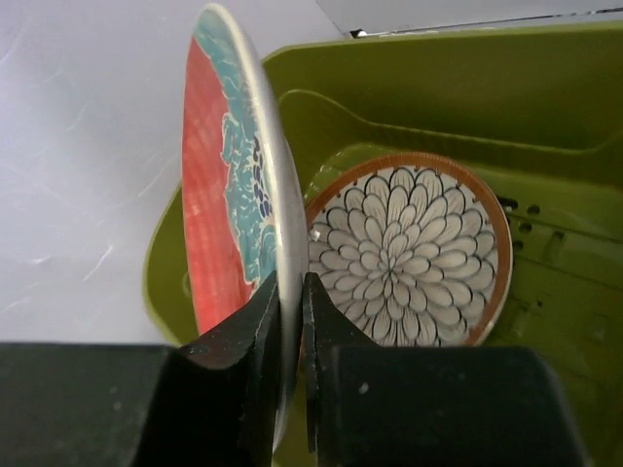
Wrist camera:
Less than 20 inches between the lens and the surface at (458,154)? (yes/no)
yes
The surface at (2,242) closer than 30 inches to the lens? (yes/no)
yes
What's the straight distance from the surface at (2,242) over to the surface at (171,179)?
Estimated: 7.9 inches.
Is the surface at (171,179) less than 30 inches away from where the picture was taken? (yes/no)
yes
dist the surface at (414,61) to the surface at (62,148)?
Somewhere around 15.2 inches.
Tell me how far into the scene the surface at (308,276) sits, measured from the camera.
It's 5.1 inches away.
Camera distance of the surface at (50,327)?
Close to 18.9 inches.
